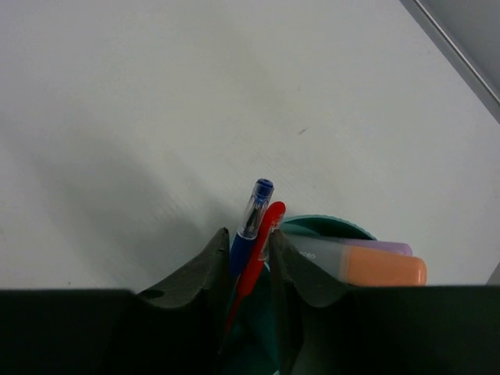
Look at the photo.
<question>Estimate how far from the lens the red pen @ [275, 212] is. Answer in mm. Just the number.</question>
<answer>161</answer>
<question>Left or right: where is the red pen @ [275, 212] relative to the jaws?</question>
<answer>right</answer>
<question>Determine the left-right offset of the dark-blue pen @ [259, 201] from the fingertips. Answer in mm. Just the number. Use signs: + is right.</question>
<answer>+5</answer>
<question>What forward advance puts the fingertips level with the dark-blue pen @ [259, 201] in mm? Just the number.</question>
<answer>11</answer>
